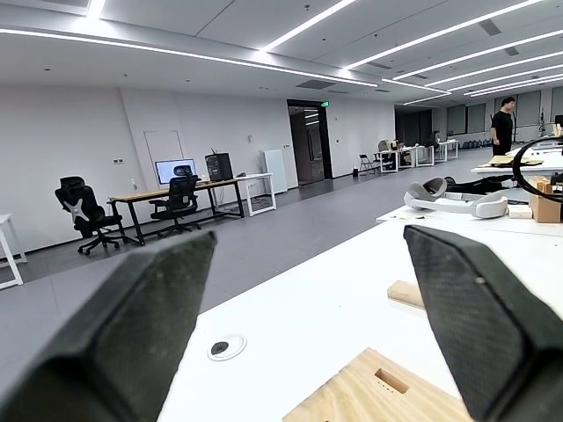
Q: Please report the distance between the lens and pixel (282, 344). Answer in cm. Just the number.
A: 41.4
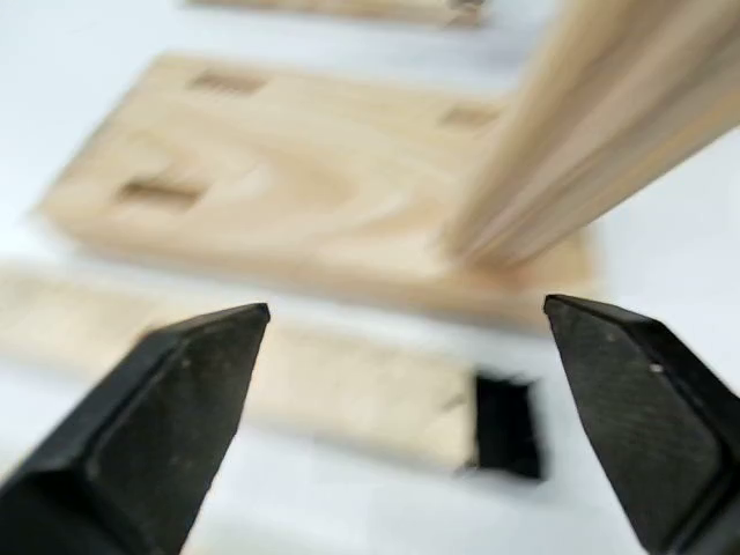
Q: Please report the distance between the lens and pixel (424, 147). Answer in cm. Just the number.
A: 17.9
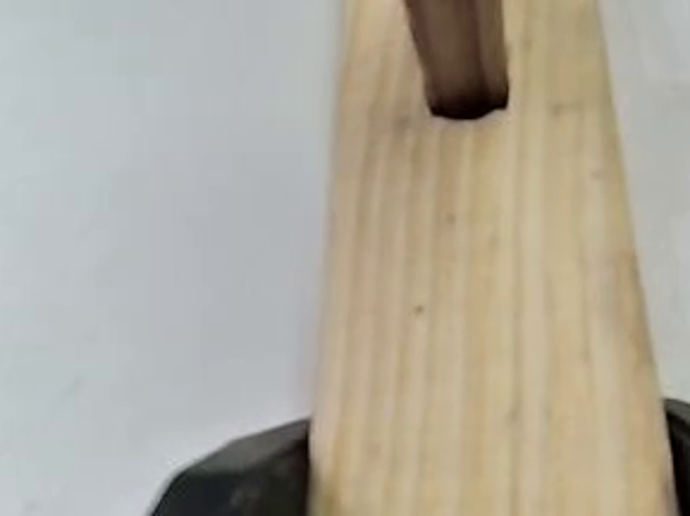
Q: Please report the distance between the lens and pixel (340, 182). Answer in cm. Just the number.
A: 10.1
